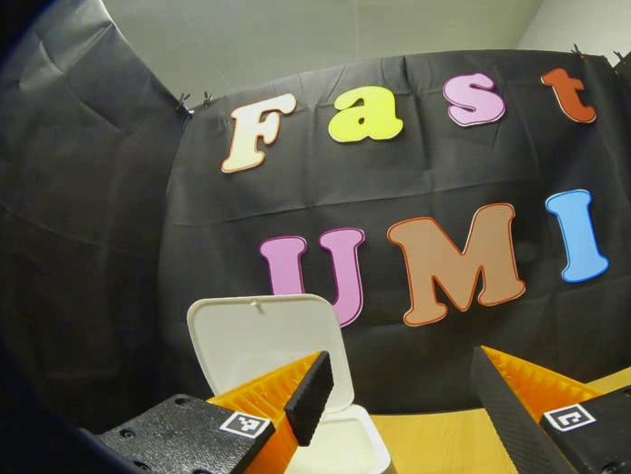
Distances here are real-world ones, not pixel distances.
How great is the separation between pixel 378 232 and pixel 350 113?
1.418 feet

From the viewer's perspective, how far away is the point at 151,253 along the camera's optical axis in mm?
844

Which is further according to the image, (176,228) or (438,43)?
(438,43)

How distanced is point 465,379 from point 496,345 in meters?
0.136

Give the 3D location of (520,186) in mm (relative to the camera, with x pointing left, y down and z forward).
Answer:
(-519, -144, 591)

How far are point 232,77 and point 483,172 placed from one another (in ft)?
6.831

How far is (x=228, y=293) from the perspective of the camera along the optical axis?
0.836m

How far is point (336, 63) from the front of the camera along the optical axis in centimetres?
179.5

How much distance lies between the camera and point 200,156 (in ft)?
3.130

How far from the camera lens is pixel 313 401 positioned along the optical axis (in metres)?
0.115

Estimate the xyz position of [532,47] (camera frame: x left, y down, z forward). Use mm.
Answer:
(-1283, -1397, 1058)

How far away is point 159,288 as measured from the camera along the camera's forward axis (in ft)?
2.828

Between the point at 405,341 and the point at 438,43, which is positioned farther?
the point at 438,43

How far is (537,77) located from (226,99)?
1138 mm

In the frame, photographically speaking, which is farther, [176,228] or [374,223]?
[176,228]

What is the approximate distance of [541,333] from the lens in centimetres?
54.2

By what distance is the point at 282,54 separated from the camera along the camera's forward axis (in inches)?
66.07
